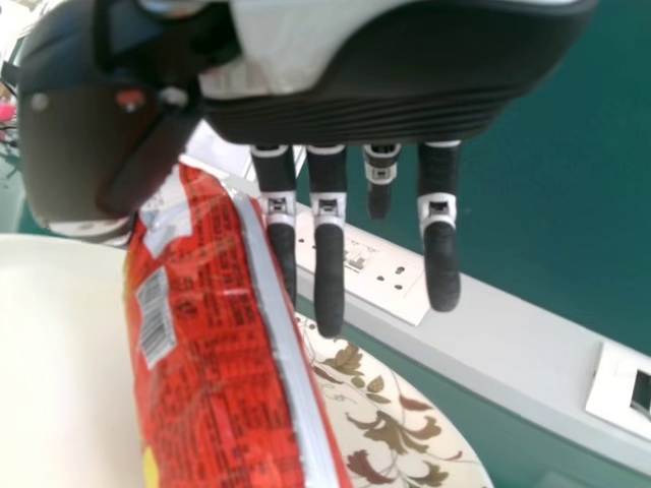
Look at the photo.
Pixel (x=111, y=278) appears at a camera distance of 21 centimeters.
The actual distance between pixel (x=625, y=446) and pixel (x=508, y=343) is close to 15 centimeters.
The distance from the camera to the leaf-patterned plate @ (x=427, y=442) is 19 centimeters.
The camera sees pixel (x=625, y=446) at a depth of 25 centimeters.
